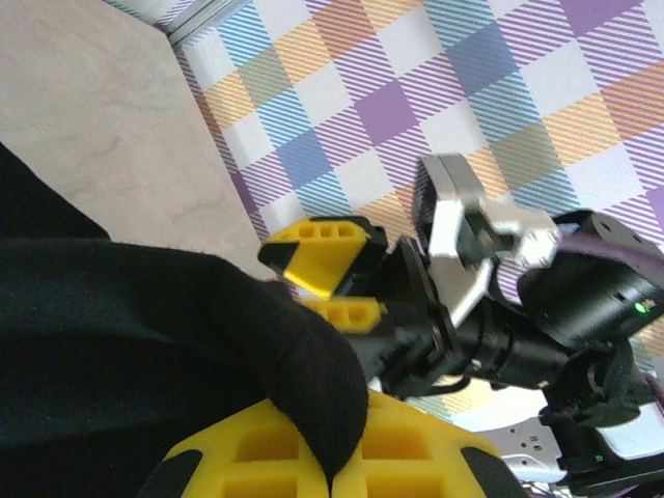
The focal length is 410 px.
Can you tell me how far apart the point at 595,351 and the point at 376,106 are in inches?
22.76

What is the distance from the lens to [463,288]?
8.18 inches

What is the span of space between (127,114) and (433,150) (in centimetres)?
48.8

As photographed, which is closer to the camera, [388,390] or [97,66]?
[388,390]

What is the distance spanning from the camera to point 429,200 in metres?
0.201

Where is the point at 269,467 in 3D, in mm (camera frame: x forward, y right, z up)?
(59, -8, -32)

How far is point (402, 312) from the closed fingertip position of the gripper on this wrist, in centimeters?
11.3

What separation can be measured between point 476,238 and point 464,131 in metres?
0.568

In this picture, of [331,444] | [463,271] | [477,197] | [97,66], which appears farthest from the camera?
[97,66]

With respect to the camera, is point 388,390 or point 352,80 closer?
point 388,390

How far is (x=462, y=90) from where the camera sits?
26.90 inches

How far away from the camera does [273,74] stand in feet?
2.535

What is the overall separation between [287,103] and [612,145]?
55.4 centimetres

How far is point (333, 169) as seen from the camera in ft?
2.528

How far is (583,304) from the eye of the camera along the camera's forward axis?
218mm

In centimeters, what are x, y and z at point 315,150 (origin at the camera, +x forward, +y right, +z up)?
(77.5, -1.9, 18.9)

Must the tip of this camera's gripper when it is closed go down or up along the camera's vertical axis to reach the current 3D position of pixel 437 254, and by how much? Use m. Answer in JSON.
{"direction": "up", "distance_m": 0.033}

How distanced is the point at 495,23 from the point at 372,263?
59.9 cm

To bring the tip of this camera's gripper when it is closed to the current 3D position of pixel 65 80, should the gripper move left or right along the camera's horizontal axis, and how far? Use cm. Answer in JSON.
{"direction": "left", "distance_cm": 31.2}

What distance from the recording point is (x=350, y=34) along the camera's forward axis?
2.366ft

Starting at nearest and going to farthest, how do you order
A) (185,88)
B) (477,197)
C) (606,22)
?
(477,197) → (606,22) → (185,88)

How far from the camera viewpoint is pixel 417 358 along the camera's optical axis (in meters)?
0.200

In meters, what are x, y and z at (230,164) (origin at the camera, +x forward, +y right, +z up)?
(0.826, -0.193, 0.174)

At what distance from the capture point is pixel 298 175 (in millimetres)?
793

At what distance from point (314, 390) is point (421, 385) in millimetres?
150

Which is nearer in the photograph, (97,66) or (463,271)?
(463,271)

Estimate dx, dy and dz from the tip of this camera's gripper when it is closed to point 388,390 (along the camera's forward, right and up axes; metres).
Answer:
(0.124, 0.032, -0.039)
